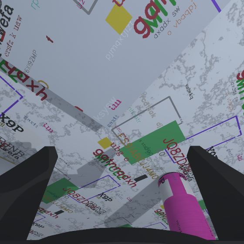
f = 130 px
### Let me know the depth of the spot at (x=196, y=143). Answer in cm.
21 cm

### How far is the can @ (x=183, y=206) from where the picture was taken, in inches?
7 in

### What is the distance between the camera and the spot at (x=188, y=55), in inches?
6 in

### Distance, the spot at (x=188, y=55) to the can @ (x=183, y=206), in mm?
198 mm

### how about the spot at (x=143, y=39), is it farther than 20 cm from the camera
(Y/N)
N

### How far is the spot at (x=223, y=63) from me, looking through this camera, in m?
0.15 m

